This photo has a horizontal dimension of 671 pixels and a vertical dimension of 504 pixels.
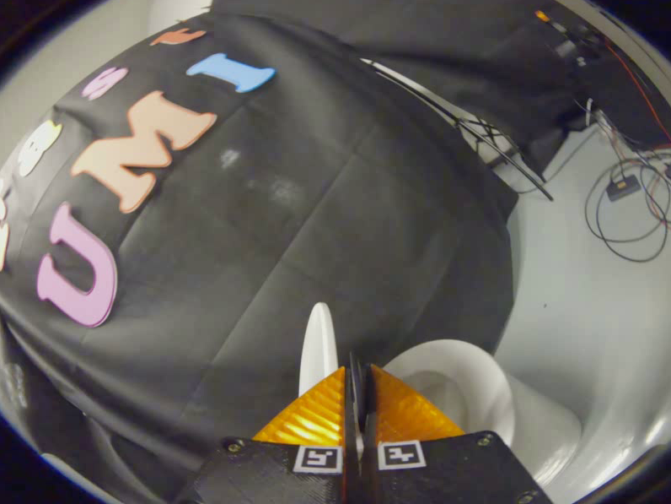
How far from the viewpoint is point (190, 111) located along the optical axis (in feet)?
2.113

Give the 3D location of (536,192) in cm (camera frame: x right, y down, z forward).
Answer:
(81.3, -29.7, 89.1)

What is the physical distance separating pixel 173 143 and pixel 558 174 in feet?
4.331

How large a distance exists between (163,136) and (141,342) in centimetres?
64.2

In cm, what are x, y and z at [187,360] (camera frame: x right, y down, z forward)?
(-37.5, 30.0, 56.9)

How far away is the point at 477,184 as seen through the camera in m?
0.830

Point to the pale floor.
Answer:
[594, 322]

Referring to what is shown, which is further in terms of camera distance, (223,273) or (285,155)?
(285,155)

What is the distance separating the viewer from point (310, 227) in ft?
2.214

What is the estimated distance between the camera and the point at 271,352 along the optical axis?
24.22 inches

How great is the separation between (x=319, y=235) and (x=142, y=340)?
565 mm

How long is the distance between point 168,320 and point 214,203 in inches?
13.87

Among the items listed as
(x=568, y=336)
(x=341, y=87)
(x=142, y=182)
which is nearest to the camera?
(x=568, y=336)

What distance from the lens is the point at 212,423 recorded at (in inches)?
21.56

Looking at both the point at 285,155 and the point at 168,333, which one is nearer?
the point at 168,333

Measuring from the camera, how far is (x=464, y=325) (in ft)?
2.368

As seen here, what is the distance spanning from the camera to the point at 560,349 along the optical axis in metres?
0.483

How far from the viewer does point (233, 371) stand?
23.19 inches
